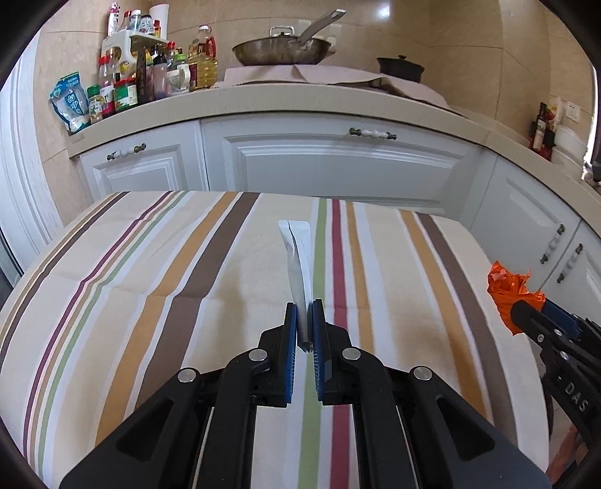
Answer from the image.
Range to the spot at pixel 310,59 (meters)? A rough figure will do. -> 0.50 meters
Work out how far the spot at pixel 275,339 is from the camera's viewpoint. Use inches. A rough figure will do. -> 4 inches
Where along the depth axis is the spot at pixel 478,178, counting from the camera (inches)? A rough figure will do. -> 22 inches
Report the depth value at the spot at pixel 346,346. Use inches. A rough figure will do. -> 3 inches
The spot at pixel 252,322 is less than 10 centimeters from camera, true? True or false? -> false
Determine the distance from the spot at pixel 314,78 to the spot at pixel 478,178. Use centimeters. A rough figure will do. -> 58 centimeters
